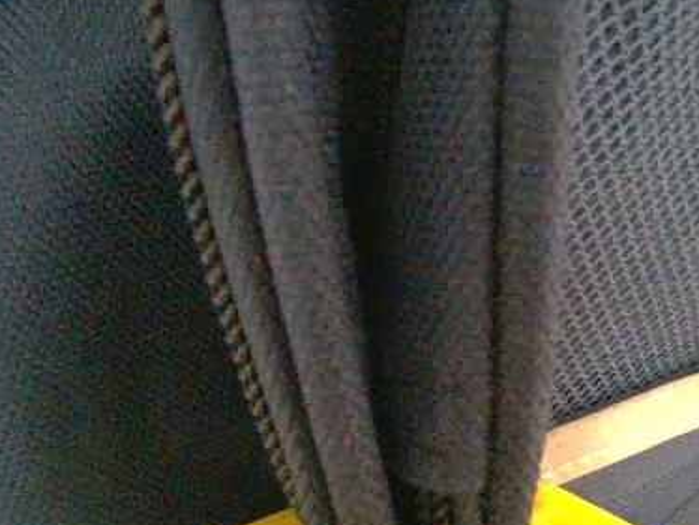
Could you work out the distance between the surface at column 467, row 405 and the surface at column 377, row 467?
approx. 0.4 inches
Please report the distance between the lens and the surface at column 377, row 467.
approx. 2.6 inches
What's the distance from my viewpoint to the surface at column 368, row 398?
approx. 2.6 inches
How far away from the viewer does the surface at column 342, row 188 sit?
approx. 2.5 inches
